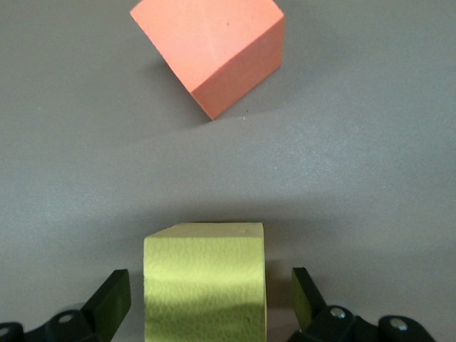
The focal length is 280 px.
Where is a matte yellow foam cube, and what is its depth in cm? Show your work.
Location: (204, 288)
Edge pixels: (144, 282), (264, 282)
Span in the image = 264 - 144 = 120 px
True span ≈ 5.8 cm
Distance = focal length × true span / span in the image = 280 × 5.8 / 120 = 13.5 cm
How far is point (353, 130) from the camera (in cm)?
18.4
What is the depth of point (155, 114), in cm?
20.5
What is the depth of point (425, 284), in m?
0.171
